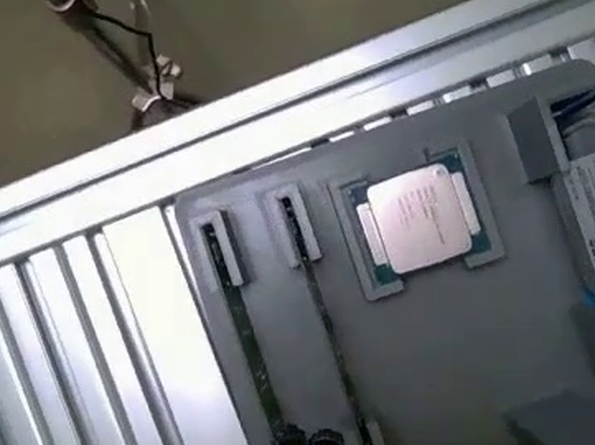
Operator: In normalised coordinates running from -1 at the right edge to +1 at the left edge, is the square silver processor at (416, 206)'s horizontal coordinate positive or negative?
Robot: negative
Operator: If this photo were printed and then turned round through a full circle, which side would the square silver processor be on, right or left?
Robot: right
